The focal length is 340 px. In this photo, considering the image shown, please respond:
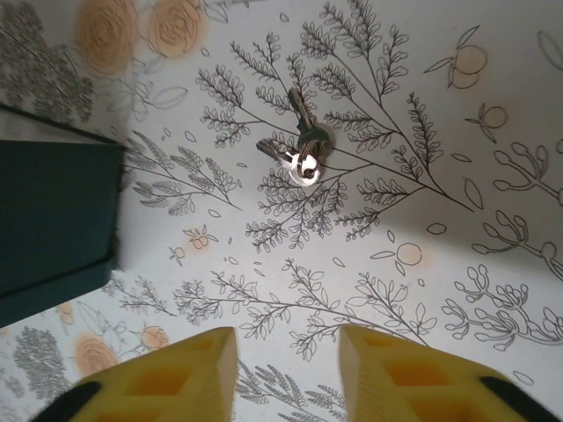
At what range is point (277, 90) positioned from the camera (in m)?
0.14

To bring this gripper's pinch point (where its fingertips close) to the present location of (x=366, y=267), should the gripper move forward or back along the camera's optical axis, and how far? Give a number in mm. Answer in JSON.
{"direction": "forward", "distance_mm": 43}

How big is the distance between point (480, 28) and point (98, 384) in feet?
0.46

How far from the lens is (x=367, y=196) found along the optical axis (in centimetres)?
13.2

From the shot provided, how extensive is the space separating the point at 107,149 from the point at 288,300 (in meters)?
0.11

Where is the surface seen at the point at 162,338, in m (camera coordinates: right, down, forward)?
(-0.067, 0.071, 0.189)

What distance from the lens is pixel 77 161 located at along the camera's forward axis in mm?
146

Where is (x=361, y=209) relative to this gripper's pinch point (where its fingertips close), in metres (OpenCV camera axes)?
(0.029, -0.036, 0.040)

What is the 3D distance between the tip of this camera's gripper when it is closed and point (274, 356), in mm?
76

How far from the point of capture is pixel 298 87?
13.4cm

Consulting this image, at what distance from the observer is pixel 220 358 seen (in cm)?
7.2

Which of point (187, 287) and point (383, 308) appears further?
point (187, 287)

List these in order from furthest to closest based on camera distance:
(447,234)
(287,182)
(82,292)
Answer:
(82,292) > (287,182) > (447,234)

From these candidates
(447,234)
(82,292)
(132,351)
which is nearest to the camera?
(447,234)

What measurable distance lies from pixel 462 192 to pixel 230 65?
0.10 metres

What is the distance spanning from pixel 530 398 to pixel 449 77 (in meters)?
0.10

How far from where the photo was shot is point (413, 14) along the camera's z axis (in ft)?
0.38

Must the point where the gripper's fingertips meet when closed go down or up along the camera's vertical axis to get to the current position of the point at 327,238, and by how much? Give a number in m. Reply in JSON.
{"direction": "up", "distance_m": 0.024}

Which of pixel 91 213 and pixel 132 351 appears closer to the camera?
pixel 91 213

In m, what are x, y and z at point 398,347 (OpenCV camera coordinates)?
(0.025, 0.030, 0.075)

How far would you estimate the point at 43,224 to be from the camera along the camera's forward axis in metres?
0.14

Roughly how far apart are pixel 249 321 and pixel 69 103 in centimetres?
15.0

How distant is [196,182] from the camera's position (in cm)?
16.1

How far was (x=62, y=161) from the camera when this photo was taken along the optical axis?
139 mm

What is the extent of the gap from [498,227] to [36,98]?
23.7 centimetres

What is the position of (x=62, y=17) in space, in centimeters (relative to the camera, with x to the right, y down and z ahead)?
(-11.4, -9.9, 17.4)

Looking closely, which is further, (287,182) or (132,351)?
(132,351)
